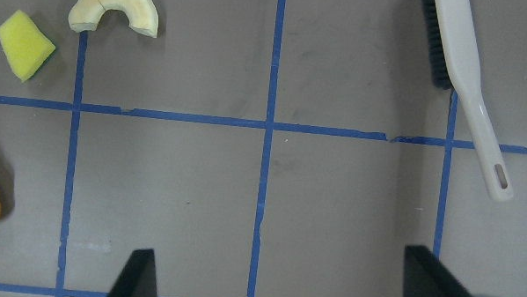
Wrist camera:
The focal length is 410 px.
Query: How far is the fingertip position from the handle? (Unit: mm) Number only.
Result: 422
